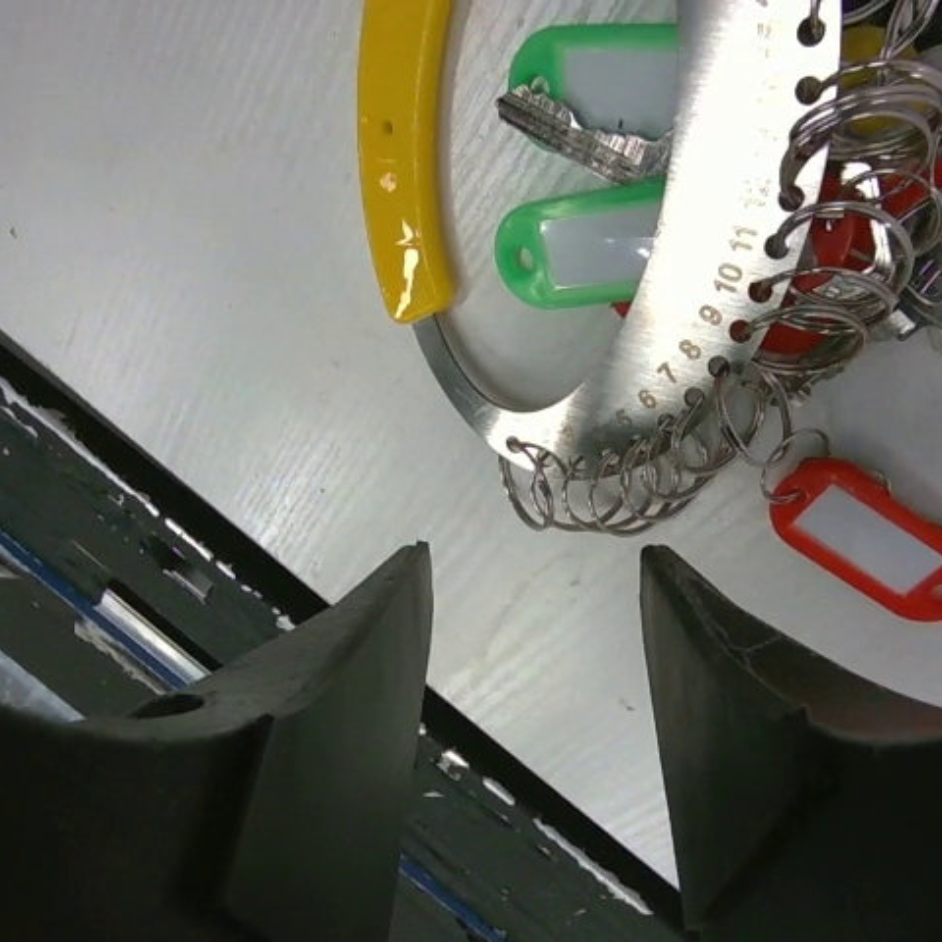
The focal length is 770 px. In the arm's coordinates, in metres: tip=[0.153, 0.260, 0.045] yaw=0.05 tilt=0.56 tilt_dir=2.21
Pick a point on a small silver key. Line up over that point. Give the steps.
Small silver key: at (621, 157)
Where the gripper would land: (581, 491)
Error right in the picture ≈ 0.006 m
Error up in the picture ≈ 0.072 m
Picture right, in the arm's axes = (cos(yaw), sin(yaw)) = (cos(0.05), sin(0.05)) = (0.999, 0.050)
Picture up, in the arm's axes = (-sin(yaw), cos(yaw)) = (-0.050, 0.999)
Move = error right · picture right + error up · picture up = 0.006 · (0.999, 0.050) + 0.072 · (-0.050, 0.999) = (0.002, 0.072) m
Goal = tip + move = (0.153, 0.260) + (0.002, 0.072) = (0.155, 0.332) m
Length of the move = √(0.002² + 0.072²) = 0.072 m
Lined up to begin with (within 0.02 m)? 0.072 ≥ 0.02, so no
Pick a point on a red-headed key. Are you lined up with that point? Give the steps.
Red-headed key: at (844, 521)
Where the gripper would land: (581, 491)
Error right in the picture ≈ 0.057 m
Error up in the picture ≈ 0.001 m
Picture right, in the arm's axes = (cos(yaw), sin(yaw)) = (cos(0.05), sin(0.05)) = (0.999, 0.050)
Picture up, in the arm's axes = (-sin(yaw), cos(yaw)) = (-0.050, 0.999)
Move = error right · picture right + error up · picture up = 0.057 · (0.999, 0.050) + 0.001 · (-0.050, 0.999) = (0.057, 0.004) m
Goal = tip + move = (0.153, 0.260) + (0.057, 0.004) = (0.210, 0.264) m
Length of the move = √(0.057² + 0.004²) = 0.057 m
Lined up (within 0.02 m)? 0.057 ≥ 0.02, so no
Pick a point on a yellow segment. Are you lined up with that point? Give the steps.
Yellow segment: at (403, 30)
Where the gripper would land: (581, 491)
Error right in the picture ≈ -0.036 m
Error up in the picture ≈ 0.094 m
Picture right, in the arm's axes = (cos(yaw), sin(yaw)) = (cos(0.05), sin(0.05)) = (0.999, 0.050)
Picture up, in the arm's axes = (-sin(yaw), cos(yaw)) = (-0.050, 0.999)
Move = error right · picture right + error up · picture up = -0.036 · (0.999, 0.050) + 0.094 · (-0.050, 0.999) = (-0.041, 0.092) m
Goal = tip + move = (0.153, 0.260) + (-0.041, 0.092) = (0.112, 0.352) m
Length of the move = √((-0.041)² + 0.092²) = 0.101 m
Lined up (within 0.02 m)? 0.101 ≥ 0.02, so no
